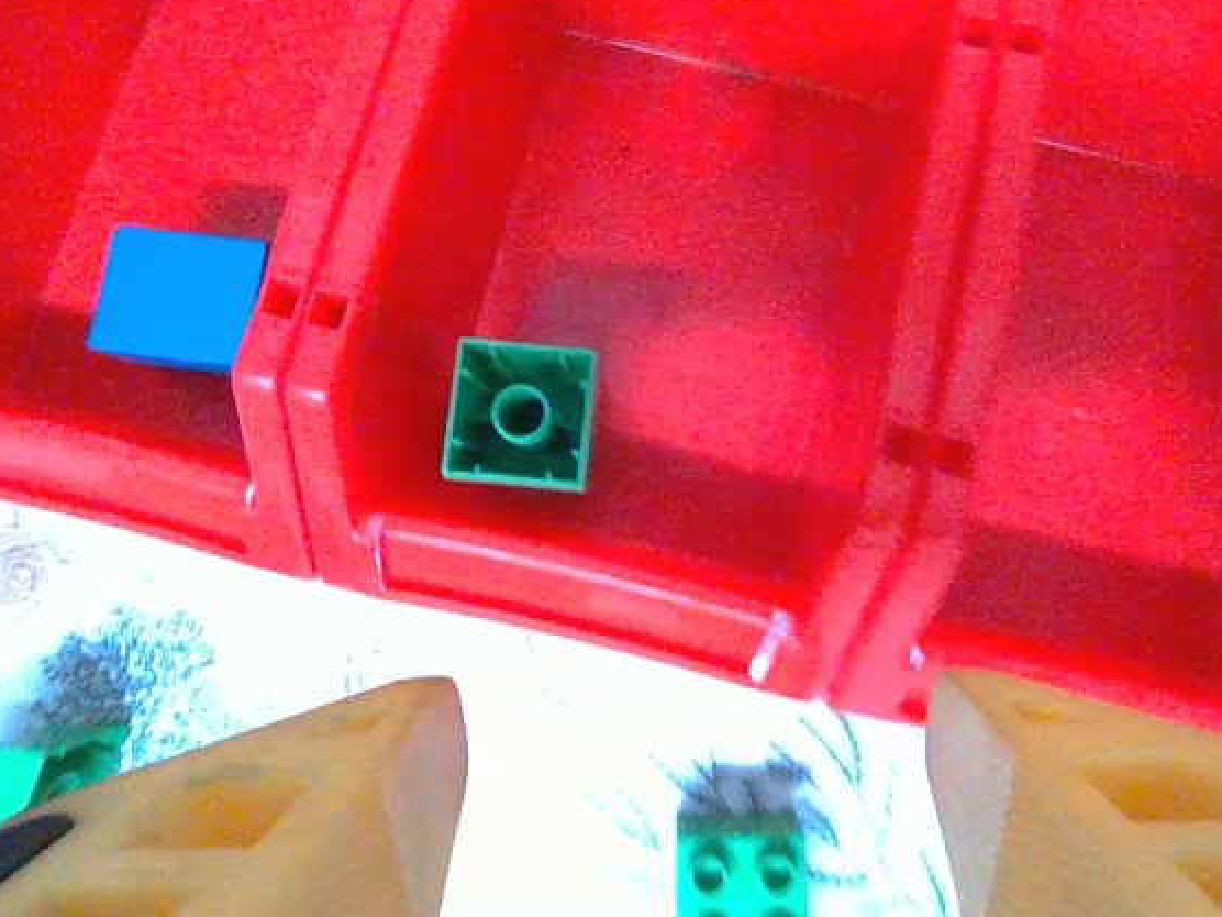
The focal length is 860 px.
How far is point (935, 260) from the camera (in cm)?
16.8
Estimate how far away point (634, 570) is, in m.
0.190
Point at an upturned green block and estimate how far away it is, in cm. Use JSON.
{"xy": [519, 414], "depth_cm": 20.3}
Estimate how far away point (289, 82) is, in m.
0.251
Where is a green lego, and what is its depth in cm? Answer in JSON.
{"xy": [741, 867], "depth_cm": 20.2}
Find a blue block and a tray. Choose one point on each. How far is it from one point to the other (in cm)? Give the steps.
Blue block: pixel (179, 295), depth: about 20.9 cm
Tray: pixel (594, 581), depth: about 18.9 cm
Offset in the image plane: about 12.3 cm
Depth offset = 20.9 - 18.9 = 2.0 cm
Straight-line distance = sqrt(offset in the image plane^2 + depth offset^2) = sqrt(12.3^2 + 2.0^2) = 12.5 cm
